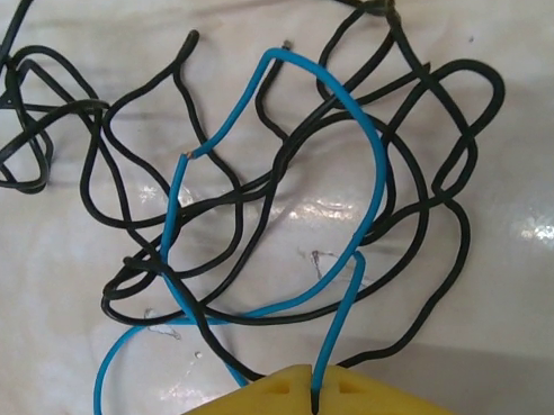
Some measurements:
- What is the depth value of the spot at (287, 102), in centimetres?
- It's about 10.8 cm away.
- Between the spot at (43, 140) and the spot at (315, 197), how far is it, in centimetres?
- The distance is about 8.4 cm.
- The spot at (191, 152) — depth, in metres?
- I'd say 0.112 m.
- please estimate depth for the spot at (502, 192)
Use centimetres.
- Around 9.1 cm.
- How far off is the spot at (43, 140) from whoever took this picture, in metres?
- I'd say 0.134 m.
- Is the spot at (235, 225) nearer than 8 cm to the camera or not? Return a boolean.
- False
